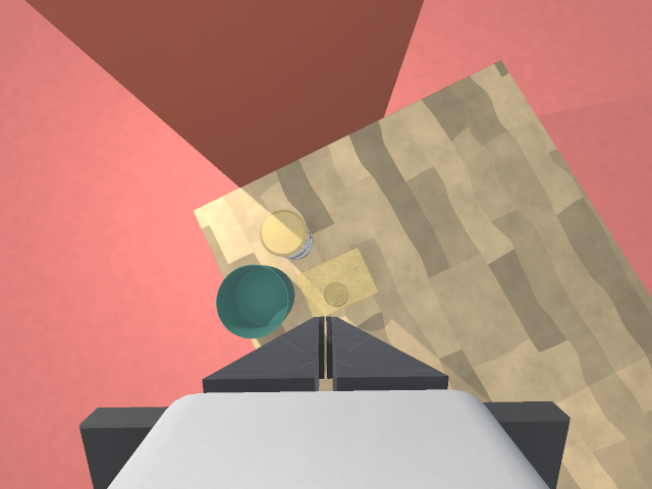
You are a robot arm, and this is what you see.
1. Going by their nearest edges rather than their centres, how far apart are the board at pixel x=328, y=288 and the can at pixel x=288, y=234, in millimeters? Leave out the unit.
24
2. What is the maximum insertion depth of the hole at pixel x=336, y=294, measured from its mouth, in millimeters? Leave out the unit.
10
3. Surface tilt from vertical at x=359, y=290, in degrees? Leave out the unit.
90
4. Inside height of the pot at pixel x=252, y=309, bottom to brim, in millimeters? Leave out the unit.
69
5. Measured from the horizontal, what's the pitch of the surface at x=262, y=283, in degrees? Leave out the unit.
0
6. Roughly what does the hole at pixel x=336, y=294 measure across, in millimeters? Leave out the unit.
44
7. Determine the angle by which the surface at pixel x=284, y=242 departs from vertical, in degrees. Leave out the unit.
90
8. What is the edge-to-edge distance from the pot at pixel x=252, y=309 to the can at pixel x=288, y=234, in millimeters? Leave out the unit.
24
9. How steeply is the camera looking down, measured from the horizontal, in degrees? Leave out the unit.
84
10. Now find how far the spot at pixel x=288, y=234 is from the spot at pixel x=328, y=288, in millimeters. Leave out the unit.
155
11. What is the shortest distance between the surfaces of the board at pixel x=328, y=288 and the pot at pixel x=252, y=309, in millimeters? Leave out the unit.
11
